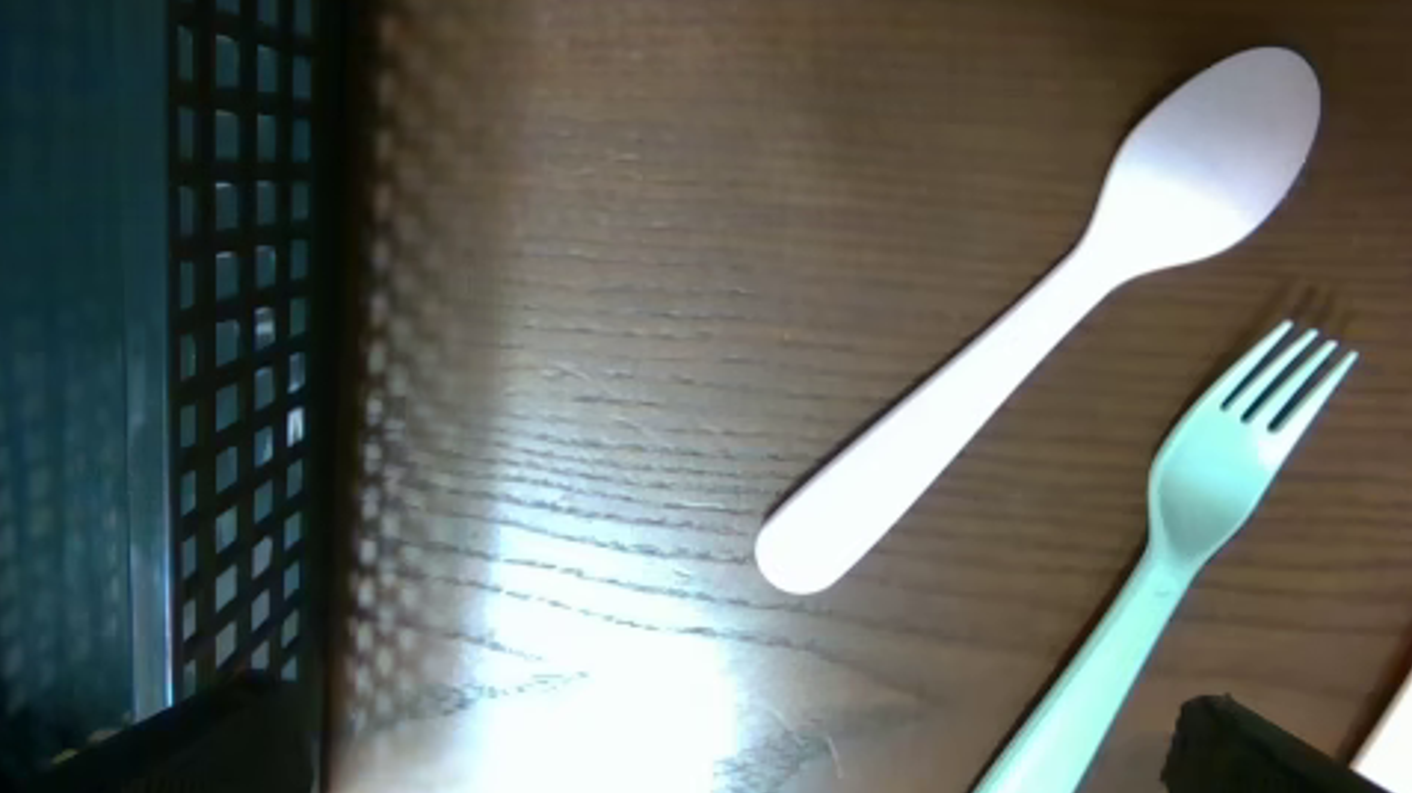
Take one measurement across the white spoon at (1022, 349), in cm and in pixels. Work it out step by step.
Physical size ≈ 16.1 cm
Opposite edges: (785, 587), (1306, 66)
Size in pixels = √((1306 − 785)² + (587 − 66)²) = 737 px
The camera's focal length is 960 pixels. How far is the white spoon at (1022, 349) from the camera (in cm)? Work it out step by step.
Distance = focal length × physical size / size in pixels = 960 × 16.1 / 737 = 21.0 cm
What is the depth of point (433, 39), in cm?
21.1
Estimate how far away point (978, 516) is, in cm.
22.7
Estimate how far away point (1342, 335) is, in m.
0.212
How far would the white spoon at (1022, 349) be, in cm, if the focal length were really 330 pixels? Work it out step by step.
Distance = focal length × physical size / size in pixels = 330 × 16.1 / 737 = 7.2 cm
